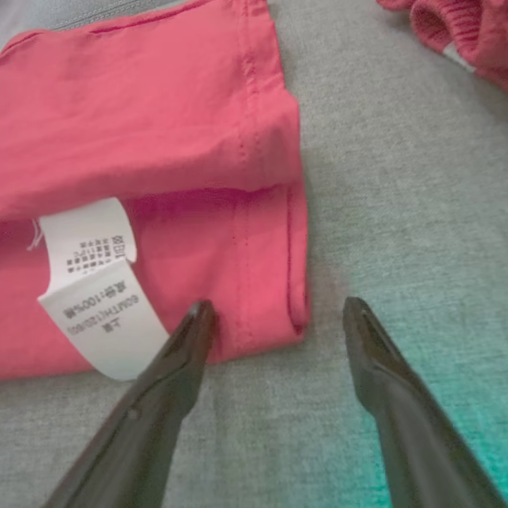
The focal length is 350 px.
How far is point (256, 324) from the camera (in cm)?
9.7
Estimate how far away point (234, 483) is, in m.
0.088
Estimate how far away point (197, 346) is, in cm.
8.9
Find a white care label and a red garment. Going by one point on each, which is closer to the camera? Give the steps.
White care label: at (99, 317), depth: about 9.2 cm
Red garment: at (32, 126), depth: about 17.1 cm
Comparison: 9.2 < 17.1
Answer: white care label
